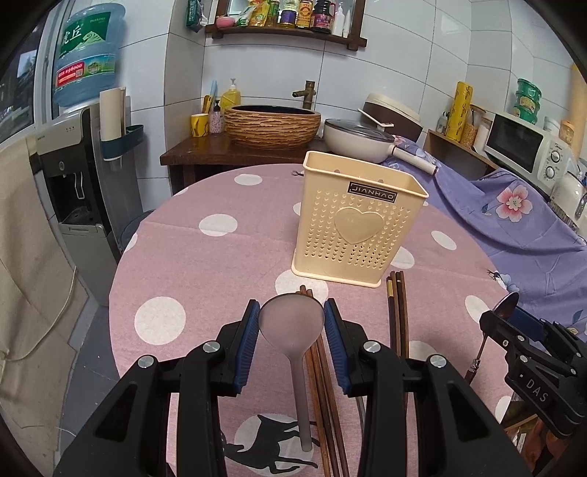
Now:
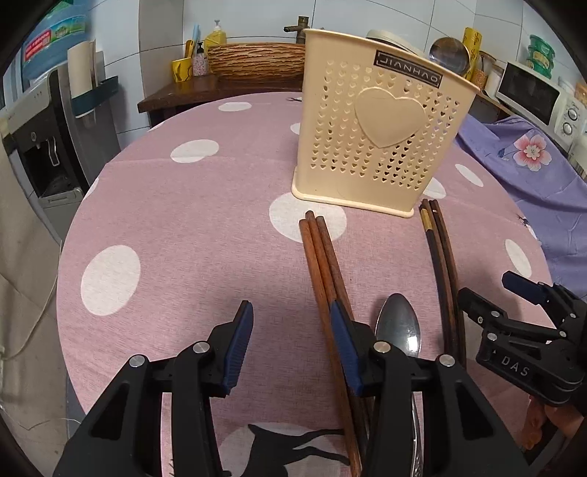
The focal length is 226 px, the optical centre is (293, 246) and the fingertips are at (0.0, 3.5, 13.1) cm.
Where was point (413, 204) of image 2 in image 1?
[380, 277]
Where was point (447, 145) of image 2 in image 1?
[401, 237]
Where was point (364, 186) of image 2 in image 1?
[342, 268]
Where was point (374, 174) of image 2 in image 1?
[348, 260]
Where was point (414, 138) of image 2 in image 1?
[376, 236]
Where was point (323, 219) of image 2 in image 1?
[311, 291]
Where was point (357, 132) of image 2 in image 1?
[336, 234]
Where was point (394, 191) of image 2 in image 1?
[363, 271]
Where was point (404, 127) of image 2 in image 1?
[368, 230]
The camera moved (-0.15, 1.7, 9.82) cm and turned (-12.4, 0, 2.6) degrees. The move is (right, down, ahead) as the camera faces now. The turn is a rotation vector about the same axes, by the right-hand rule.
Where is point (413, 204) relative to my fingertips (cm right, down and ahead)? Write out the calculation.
In image 1: (380, 277)
Lens distortion: too large to triangulate
Estimated depth ≈ 20.6 cm
Right of the camera ≈ 12.4 cm
Down from the camera ≈ -4.4 cm
From the fingertips = (right, down, depth) - fingertips = (12.4, -4.4, 20.6) - (0.0, 3.5, 13.1) = (12.4, -7.9, 7.5) cm
Between the fingers? no
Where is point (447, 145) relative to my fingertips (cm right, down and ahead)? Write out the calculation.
In image 1: (401, 237)
Lens distortion: too large to triangulate
Estimated depth ≈ 14.5 cm
Right of the camera ≈ 13.2 cm
Down from the camera ≈ -8.7 cm
From the fingertips = (right, down, depth) - fingertips = (13.2, -8.7, 14.5) - (0.0, 3.5, 13.1) = (13.2, -12.2, 1.4) cm
Between the fingers? no
